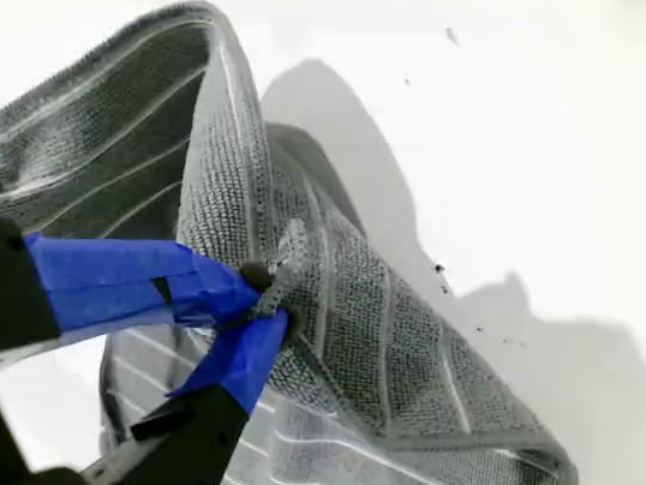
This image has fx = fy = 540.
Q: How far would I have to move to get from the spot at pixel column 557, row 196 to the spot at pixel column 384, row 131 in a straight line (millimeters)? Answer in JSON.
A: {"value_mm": 70}
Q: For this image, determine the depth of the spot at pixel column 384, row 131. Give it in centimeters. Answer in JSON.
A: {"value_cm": 21.7}
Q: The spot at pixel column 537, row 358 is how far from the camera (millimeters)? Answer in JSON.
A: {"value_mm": 193}
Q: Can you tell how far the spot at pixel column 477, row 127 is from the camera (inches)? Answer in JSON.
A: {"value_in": 7.6}
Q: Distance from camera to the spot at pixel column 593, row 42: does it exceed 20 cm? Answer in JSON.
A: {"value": false}
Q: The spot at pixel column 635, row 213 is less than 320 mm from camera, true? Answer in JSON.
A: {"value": true}
